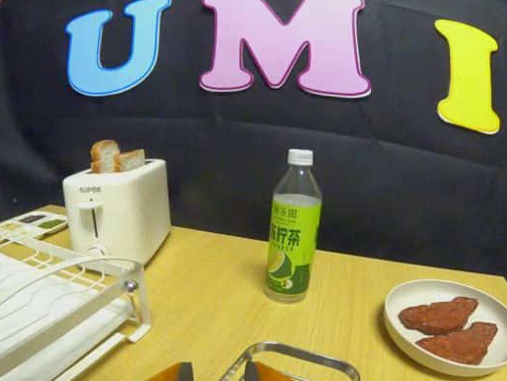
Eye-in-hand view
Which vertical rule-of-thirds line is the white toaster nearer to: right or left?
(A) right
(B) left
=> (B) left
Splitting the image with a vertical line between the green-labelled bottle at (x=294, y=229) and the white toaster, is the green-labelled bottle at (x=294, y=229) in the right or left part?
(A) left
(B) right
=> (B) right
